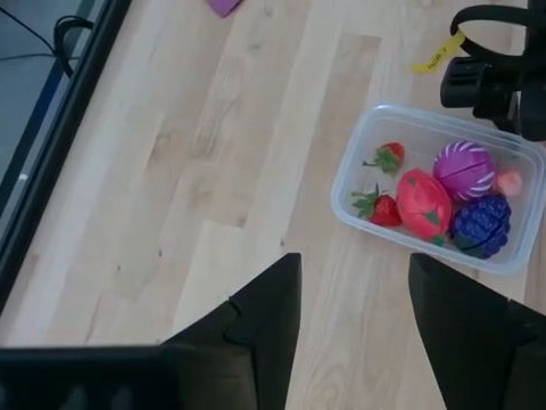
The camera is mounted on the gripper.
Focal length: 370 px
Horizontal move in the image needed to bring the small red strawberry @ (375, 205) to the striped purple-pink ball: right.
The direction the larger red fruit @ (424, 199) must move sideways to be horizontally centred in the image is left.
